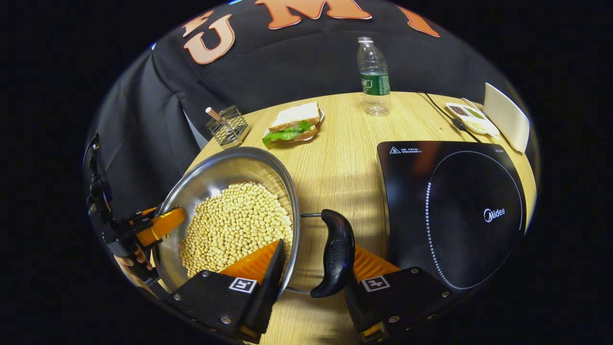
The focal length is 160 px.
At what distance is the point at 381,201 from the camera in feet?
0.580

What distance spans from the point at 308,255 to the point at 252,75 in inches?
27.63

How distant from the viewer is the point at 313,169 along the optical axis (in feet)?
0.833

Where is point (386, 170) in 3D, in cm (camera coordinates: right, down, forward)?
(9.4, -2.1, 16.0)

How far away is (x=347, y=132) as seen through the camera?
29.5cm

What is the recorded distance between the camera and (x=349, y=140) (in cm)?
27.4

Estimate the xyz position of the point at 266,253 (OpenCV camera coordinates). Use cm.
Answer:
(-3.0, 6.0, 11.3)

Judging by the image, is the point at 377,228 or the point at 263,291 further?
the point at 377,228

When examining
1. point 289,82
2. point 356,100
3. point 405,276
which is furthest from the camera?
point 289,82

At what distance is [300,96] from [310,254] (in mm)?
617

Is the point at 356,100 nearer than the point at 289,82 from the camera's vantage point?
Yes

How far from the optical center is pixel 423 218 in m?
0.114

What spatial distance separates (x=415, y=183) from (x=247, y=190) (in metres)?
0.228

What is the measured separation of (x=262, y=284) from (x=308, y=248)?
0.346ft

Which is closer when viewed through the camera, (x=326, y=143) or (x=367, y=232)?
(x=367, y=232)

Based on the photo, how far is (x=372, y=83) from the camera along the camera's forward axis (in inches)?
9.13

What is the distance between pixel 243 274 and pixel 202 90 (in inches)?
34.21

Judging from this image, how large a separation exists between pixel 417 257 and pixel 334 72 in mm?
600

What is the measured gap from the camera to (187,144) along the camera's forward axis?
0.754 m

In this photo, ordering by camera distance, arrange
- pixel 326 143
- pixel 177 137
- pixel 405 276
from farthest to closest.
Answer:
pixel 177 137, pixel 326 143, pixel 405 276

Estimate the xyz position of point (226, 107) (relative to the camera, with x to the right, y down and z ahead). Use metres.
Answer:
(-0.390, -0.456, 0.629)

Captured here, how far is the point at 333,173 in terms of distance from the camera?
235 mm

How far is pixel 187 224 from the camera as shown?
230 millimetres
